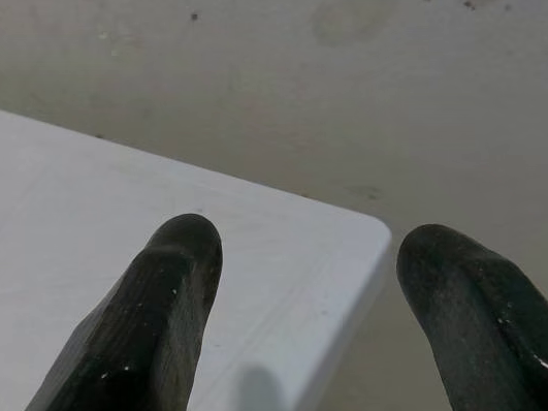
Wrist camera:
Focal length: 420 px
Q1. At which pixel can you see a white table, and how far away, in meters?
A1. (70, 235), 0.29 m

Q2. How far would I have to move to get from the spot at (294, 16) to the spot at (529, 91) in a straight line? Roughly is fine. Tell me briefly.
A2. The distance of the spot at (294, 16) from the spot at (529, 91) is about 0.22 m.

